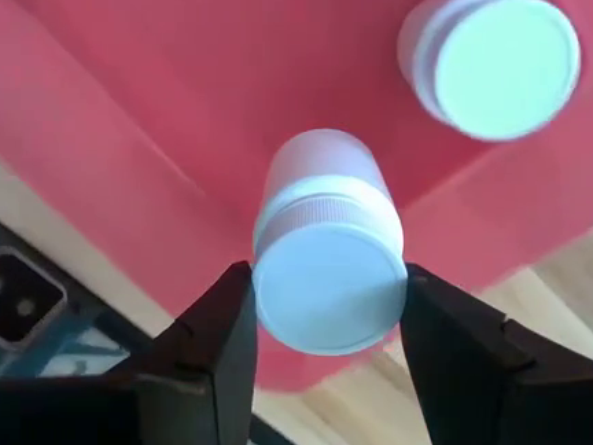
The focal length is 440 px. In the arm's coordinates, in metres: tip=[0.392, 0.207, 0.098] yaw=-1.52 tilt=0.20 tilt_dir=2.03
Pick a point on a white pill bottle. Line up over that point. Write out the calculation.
White pill bottle: pixel (324, 191)
Where the gripper would land: (333, 277)
Error right in the picture ≈ -0.004 m
Error up in the picture ≈ 0.019 m
Picture right, in the arm's axes = (cos(yaw), sin(yaw)) = (cos(-1.52), sin(-1.52)) = (0.051, -0.999)
Picture up, in the arm's axes = (-sin(yaw), cos(yaw)) = (0.999, 0.051)
Move = error right × picture right + error up × picture up = -0.004 × (0.051, -0.999) + 0.019 × (0.999, 0.051) = (0.019, 0.005) m
Goal = tip + move = (0.392, 0.207) + (0.019, 0.005) = (0.411, 0.212) m
Distance to move = √(0.019² + 0.005²) = 0.01965 m
Lined up already (within 0.02 m)? 0.01965 < 0.02, so yes
